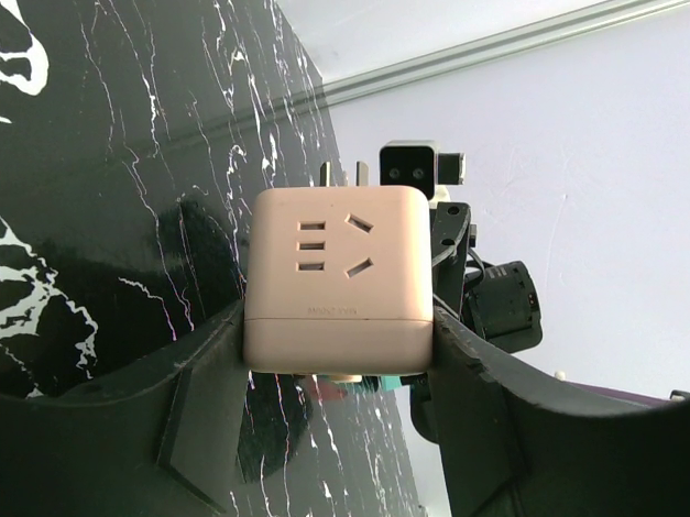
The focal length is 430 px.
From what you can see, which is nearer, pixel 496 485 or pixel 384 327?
pixel 496 485

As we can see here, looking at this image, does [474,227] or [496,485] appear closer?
[496,485]

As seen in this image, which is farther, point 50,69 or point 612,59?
point 612,59

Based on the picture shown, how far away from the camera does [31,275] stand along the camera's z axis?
0.10 m

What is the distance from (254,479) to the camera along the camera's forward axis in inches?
7.15

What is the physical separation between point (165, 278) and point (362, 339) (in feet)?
0.26

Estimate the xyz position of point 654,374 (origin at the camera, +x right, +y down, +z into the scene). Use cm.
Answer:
(48.2, 18.1, 65.8)

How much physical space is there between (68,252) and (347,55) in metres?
0.60

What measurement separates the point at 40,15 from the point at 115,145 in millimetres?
39

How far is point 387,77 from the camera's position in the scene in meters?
0.69

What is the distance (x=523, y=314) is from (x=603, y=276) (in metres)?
0.41

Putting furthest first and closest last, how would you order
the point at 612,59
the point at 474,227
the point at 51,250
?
the point at 612,59, the point at 474,227, the point at 51,250

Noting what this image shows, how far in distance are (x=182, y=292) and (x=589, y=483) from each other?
0.14 m

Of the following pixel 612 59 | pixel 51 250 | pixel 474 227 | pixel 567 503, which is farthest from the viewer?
pixel 612 59

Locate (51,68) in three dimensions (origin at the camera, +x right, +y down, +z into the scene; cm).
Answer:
(-8.4, -5.4, 12.2)

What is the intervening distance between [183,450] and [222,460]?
0.104 feet

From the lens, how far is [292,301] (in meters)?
0.13

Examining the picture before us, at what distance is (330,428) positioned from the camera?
0.999 ft

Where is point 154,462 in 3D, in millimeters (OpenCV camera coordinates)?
(-33, 35, 73)

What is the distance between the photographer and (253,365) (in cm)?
12.4

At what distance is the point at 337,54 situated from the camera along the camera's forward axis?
61.6 centimetres

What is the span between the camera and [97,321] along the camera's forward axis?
0.384 ft

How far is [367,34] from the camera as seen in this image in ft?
1.89
